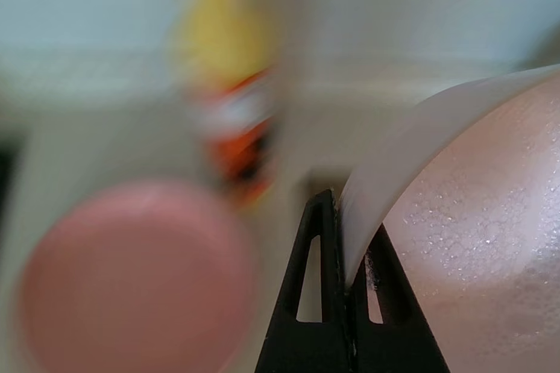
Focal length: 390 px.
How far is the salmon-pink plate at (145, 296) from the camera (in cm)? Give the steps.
Actual span ≈ 20.7 cm
Edges: (17, 293), (252, 299)
Apparent span = √((252 - 17)² + (299 - 293)²) = 235 px
Depth = focal length · actual span / apparent span = 390 · 20.7 / 235 = 34.4 cm
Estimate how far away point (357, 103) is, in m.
0.444
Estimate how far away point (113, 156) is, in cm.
41.7
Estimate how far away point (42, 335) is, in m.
0.338
